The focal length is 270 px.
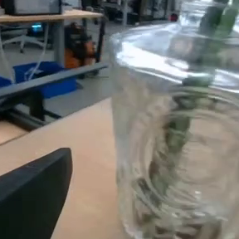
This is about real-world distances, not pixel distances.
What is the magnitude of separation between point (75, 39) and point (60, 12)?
623 mm

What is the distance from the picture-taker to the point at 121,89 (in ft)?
0.259

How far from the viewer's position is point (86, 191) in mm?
132

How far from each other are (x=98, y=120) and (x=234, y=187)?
13.0 cm

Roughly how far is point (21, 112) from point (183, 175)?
453 millimetres

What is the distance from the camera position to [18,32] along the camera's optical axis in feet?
13.508

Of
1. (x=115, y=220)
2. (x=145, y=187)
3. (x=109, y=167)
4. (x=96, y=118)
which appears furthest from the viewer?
(x=96, y=118)

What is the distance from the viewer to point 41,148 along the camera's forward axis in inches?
6.39

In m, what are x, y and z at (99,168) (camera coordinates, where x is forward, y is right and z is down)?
(0.149, -0.011, 0.027)

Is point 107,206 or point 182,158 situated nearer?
point 182,158

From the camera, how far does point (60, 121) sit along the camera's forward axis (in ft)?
0.639

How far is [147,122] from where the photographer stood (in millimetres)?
76

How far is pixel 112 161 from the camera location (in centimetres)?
15.5

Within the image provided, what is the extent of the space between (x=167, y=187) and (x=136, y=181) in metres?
0.011

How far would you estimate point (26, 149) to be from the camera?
16.2 centimetres

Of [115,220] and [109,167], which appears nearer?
[115,220]

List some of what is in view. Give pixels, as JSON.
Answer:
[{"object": "glass vase", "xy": [209, 119]}]

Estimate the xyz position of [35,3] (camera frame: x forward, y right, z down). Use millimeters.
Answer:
(2190, -673, -933)
